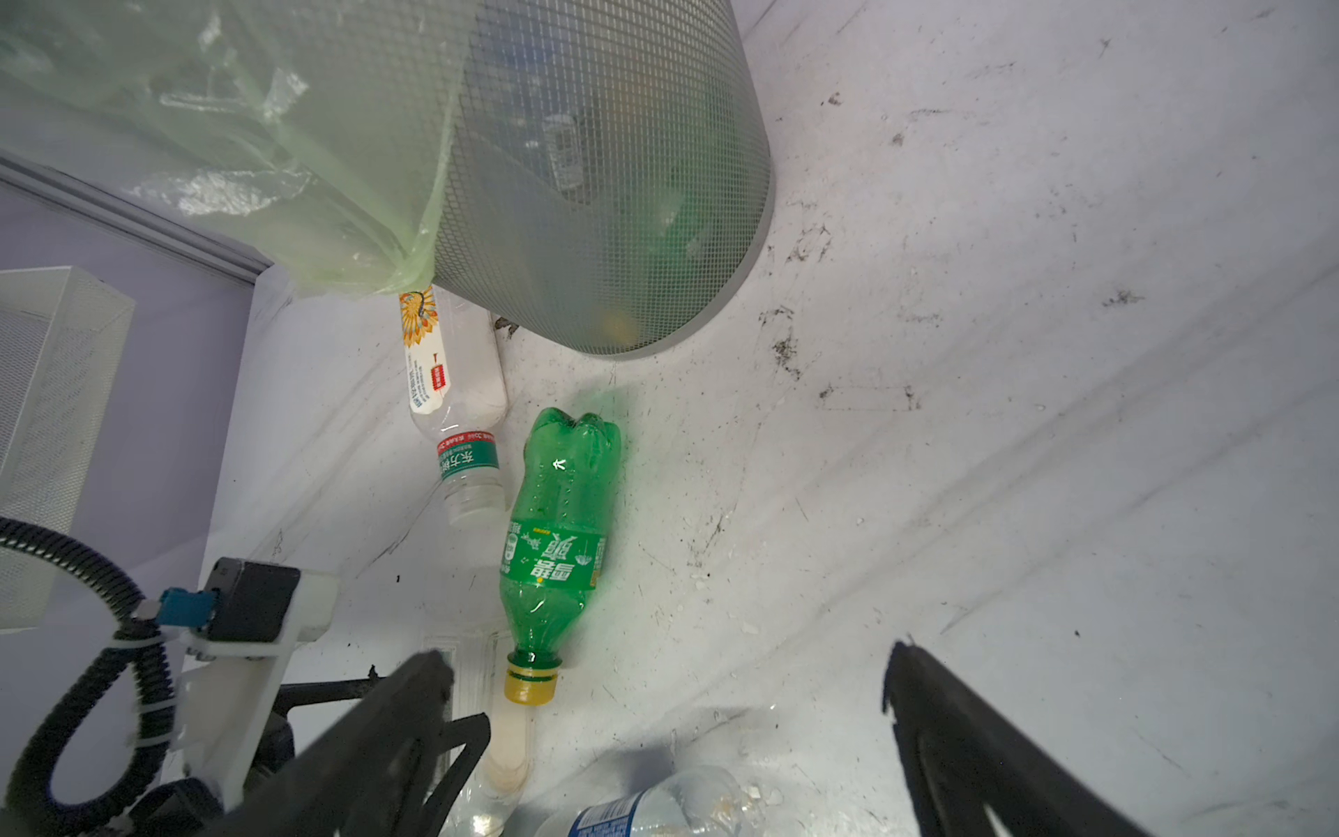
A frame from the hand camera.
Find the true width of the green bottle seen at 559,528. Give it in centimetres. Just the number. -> 5.8
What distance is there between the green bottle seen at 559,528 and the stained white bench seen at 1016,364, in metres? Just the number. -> 0.255
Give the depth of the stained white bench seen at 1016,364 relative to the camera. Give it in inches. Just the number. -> 9.2
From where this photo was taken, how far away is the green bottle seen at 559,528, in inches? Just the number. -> 10.8
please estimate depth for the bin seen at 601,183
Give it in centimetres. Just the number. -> 20.6
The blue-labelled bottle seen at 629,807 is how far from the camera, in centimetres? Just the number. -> 23.0
